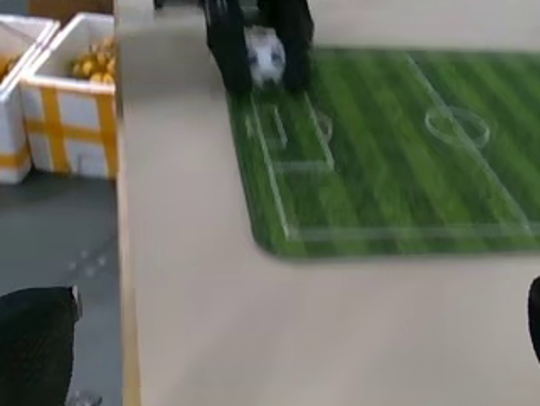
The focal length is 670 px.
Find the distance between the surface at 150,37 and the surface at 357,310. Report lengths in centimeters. 23.9 cm.
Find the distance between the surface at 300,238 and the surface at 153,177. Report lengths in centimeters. 7.1 cm.
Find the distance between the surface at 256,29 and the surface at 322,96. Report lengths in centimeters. 4.8 cm.
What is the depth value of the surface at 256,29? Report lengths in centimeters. 34.5 cm.
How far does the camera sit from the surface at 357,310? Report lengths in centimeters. 22.4 cm.
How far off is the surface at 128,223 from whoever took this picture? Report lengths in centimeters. 25.6 cm.
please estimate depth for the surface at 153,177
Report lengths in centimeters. 28.3 cm.
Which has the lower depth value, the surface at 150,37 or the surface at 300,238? The surface at 300,238.
